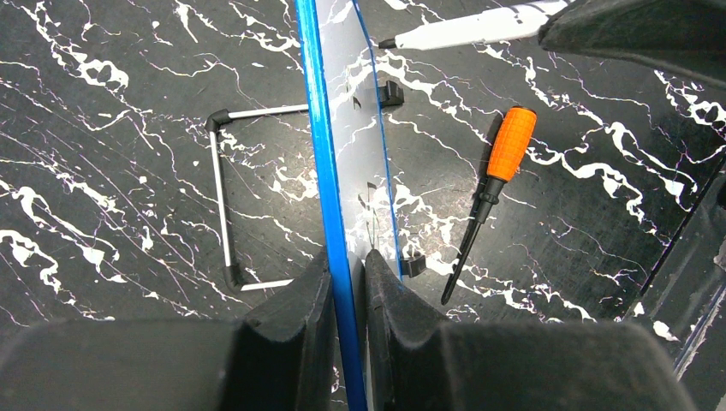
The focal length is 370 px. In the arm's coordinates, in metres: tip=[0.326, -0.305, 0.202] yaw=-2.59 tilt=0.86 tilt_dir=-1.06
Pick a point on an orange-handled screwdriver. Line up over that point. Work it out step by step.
Orange-handled screwdriver: at (520, 119)
Spot straight below the gripper: (343, 226)
Gap right in the picture ≈ 0.146 m
Gap up in the picture ≈ 0.090 m
Picture right, in the arm's axes = (cos(yaw), sin(yaw)) = (cos(-2.59), sin(-2.59)) = (-0.852, -0.524)
Picture up, in the arm's axes = (-sin(yaw), cos(yaw)) = (0.524, -0.852)
Move = gap right · picture right + gap up · picture up = 0.146 · (-0.852, -0.524) + 0.090 · (0.524, -0.852) = (-0.077, -0.153) m
Goal = tip + move = (0.326, -0.305) + (-0.077, -0.153) = (0.249, -0.458) m
Distance to move = √((-0.077)² + (-0.153)²) = 0.171 m
Lined up already (within 0.02 m)? 0.171 ≥ 0.02, so no
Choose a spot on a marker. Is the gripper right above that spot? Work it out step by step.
Marker: at (505, 23)
Spot straight below the gripper: (343, 226)
Gap right in the picture ≈ 0.048 m
Gap up in the picture ≈ 0.078 m
Picture right, in the arm's axes = (cos(yaw), sin(yaw)) = (cos(-2.59), sin(-2.59)) = (-0.852, -0.524)
Picture up, in the arm's axes = (-sin(yaw), cos(yaw)) = (0.524, -0.852)
Move = gap right · picture right + gap up · picture up = 0.048 · (-0.852, -0.524) + 0.078 · (0.524, -0.852) = (0.000, -0.092) m
Goal = tip + move = (0.326, -0.305) + (0.000, -0.092) = (0.326, -0.397) m
Distance to move = √(0.000² + (-0.092)²) = 0.092 m
Lined up (within 0.02 m)? 0.092 ≥ 0.02, so no
